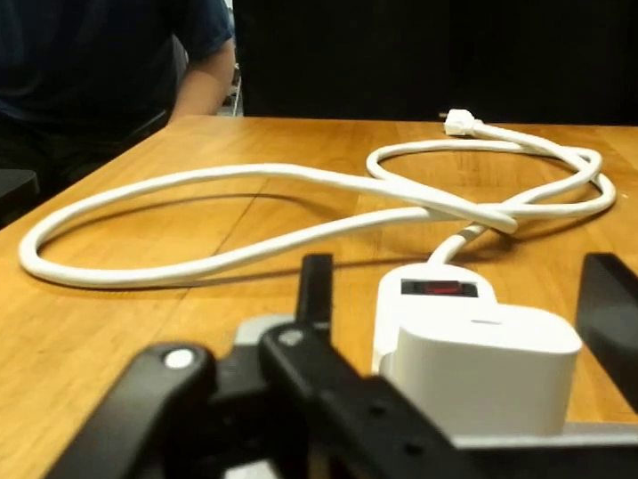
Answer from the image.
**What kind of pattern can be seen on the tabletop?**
Wood grain

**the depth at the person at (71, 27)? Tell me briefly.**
96.0cm, roughly.

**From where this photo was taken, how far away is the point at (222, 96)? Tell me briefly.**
About 100.8cm from the camera.

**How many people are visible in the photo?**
One

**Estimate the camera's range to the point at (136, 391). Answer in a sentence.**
It's about 10.4cm away.

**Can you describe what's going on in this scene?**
A white power strip with a long, looping cord lies on a wooden table, with a white block-shaped item at its near end. Black gripper parts reach in from the bottom and right of the view. Someone in a dark blue shirt is at the far left side of the table, and the background is mostly black.

